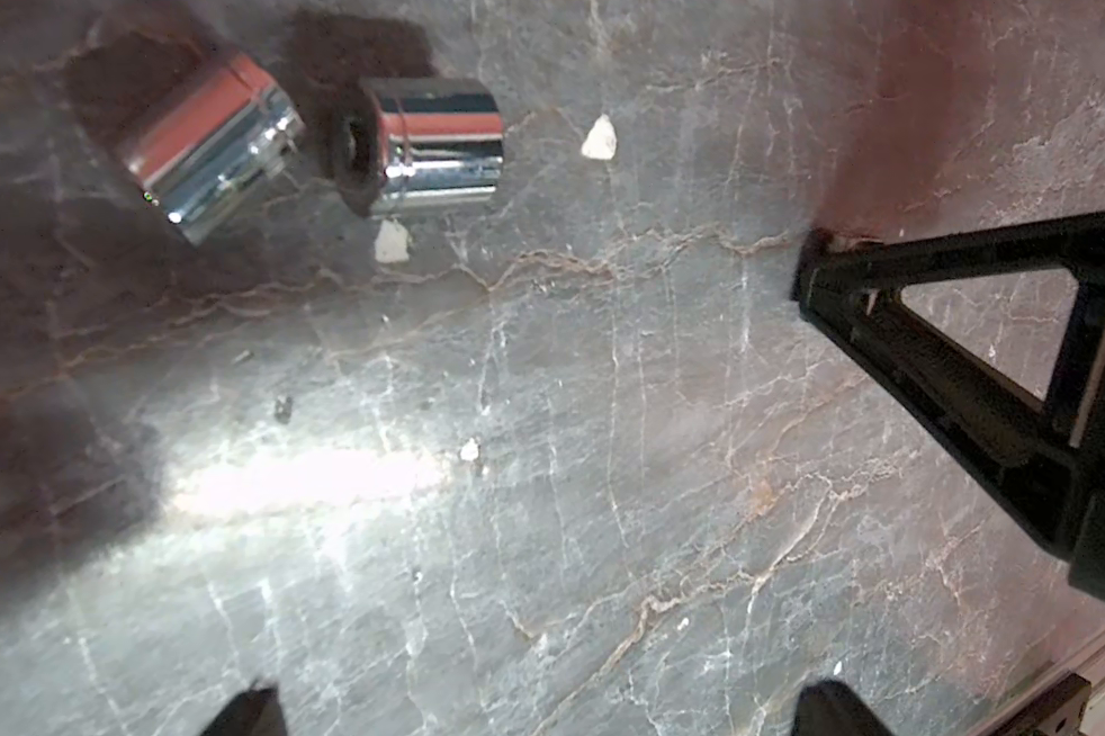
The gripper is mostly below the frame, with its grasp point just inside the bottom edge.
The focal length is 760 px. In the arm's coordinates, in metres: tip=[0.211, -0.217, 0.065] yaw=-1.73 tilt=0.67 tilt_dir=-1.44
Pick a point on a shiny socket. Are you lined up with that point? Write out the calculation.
Shiny socket: at (416, 145)
Going straight down, the gripper lands at: (353, 518)
Gap right in the picture: about 0.006 m
Gap up in the picture: about 0.064 m
Picture right, in the arm's axes = (cos(yaw), sin(yaw)) = (cos(-1.73), sin(-1.73)) = (-0.159, -0.987)
Picture up, in the arm's axes = (-sin(yaw), cos(yaw)) = (0.987, -0.159)
Move = gap right * picture right + gap up * picture up = 0.006 * (-0.159, -0.987) + 0.064 * (0.987, -0.159) = (0.062, -0.016) m
New position = tip + move = (0.211, -0.217) + (0.062, -0.016) = (0.273, -0.233) m
Distance to move = sqrt(0.062^2 + (-0.016)^2) = 0.064 m
Lined up (within 0.02 m)? 0.064 >= 0.02, so no
